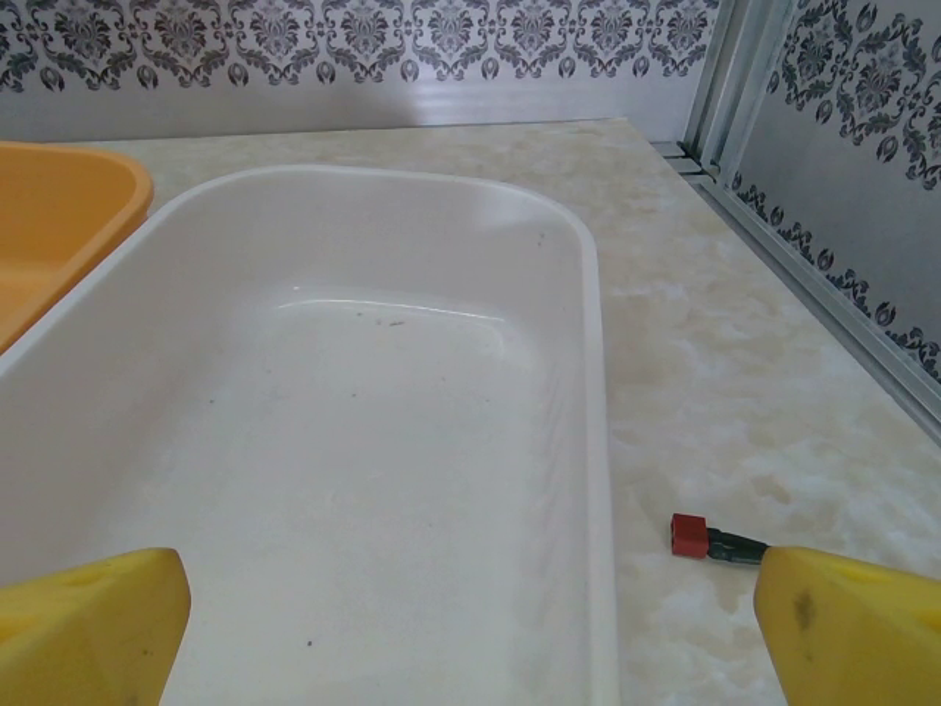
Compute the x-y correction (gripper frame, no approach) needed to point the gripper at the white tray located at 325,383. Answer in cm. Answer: In the gripper frame, pointing the fingers straight at the white tray located at 325,383 calls for a shift of 6.0 cm to the left and 4.0 cm down.
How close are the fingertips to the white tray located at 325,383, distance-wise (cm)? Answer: Around 15.9 cm to the white tray located at 325,383.
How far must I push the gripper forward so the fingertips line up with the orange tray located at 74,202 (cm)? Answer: Approximately 19.7 cm.
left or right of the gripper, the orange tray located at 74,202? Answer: Should be left.
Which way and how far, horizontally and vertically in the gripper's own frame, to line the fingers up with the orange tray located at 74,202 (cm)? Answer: To line the gripper up with the orange tray located at 74,202 in its own frame, it should move 18.0 cm to the left and 2.4 cm up.
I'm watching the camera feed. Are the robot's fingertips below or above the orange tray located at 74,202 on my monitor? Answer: The robot's fingertips appear below the orange tray located at 74,202 in the picture.
